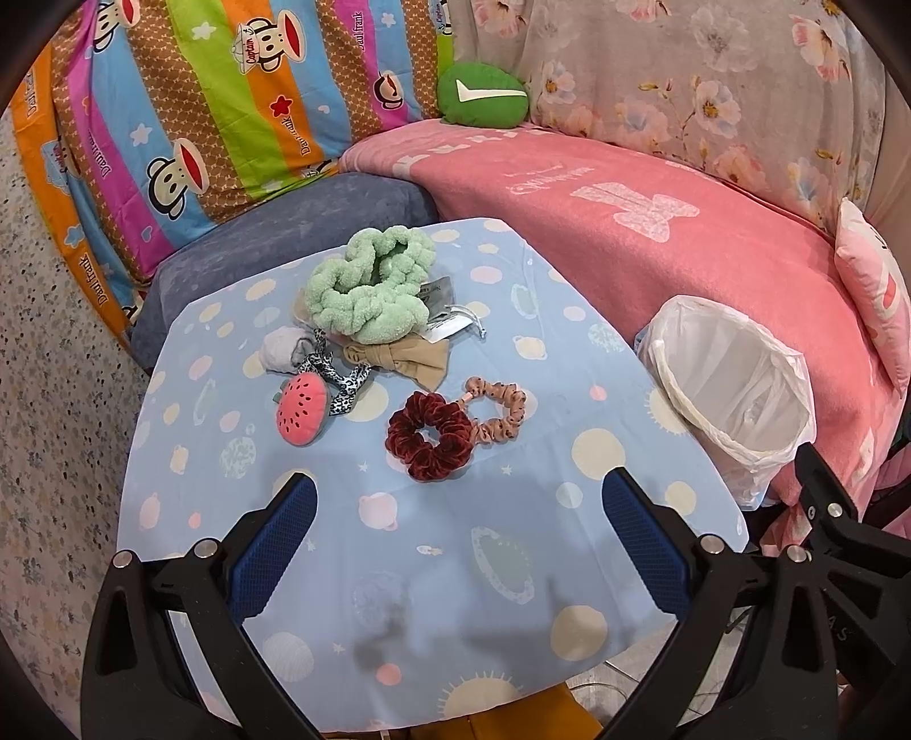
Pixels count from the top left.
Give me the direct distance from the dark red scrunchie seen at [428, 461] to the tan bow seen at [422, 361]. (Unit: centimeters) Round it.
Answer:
11 cm.
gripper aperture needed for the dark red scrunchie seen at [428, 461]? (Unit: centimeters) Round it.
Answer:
7 cm.
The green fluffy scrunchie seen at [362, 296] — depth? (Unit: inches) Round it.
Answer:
13 in.
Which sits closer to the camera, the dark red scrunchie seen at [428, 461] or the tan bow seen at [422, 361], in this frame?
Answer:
The dark red scrunchie.
